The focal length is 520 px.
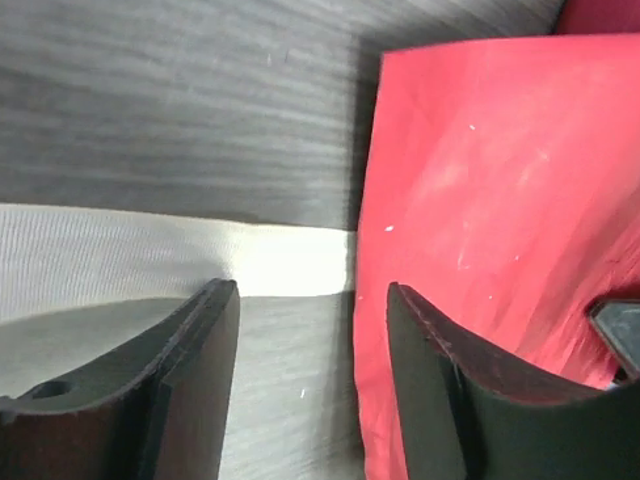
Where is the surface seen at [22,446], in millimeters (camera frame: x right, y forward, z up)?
(-27, 47, -19)

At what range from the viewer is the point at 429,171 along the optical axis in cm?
17.9

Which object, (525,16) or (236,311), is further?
(525,16)

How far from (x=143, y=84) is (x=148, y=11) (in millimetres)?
15

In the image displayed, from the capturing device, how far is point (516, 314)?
0.857 ft

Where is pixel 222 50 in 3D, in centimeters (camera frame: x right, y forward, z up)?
(-2.2, 11.7, 4.3)

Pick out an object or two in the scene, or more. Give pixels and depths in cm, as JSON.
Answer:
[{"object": "cream ribbon", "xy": [85, 256], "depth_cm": 12.0}]

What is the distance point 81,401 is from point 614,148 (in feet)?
0.77

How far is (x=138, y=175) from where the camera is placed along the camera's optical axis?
119mm

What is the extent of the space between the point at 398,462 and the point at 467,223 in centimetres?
12.2

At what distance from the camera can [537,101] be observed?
0.619ft

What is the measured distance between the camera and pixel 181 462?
88 millimetres

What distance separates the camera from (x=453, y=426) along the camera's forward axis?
78mm

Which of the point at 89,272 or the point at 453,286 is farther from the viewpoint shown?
the point at 453,286

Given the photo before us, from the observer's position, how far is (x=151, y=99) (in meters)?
0.11

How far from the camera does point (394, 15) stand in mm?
145

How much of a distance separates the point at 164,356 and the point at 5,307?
0.160 feet

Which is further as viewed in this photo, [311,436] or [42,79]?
[311,436]
